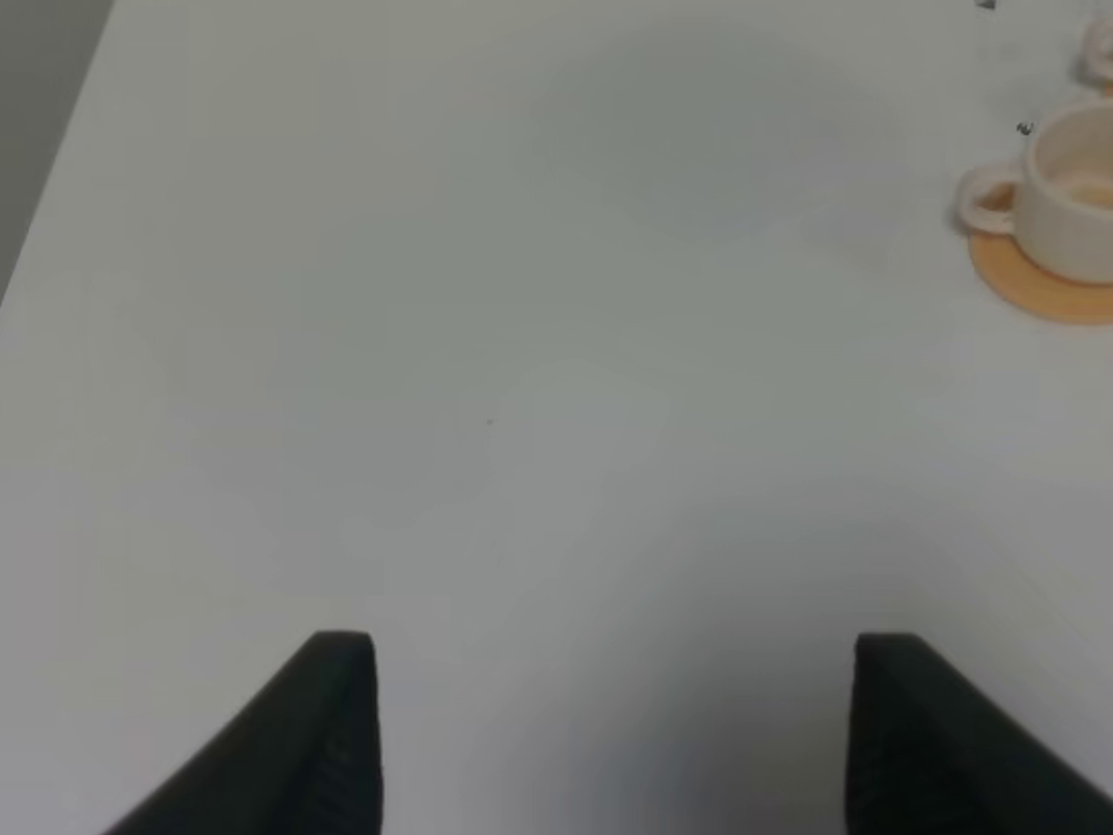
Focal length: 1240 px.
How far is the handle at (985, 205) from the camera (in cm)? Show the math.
Actual size ≈ 2.2 cm
Opposite edges: (982, 232), (991, 163)
Size in pixels = √((991 − 982)² + (232 − 163)²) = 70 px
Depth = focal length × actual size / size in pixels = 1240 × 2.2 / 70 = 39.0 cm
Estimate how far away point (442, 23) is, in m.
0.52
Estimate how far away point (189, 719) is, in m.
0.36
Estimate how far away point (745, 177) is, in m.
0.45
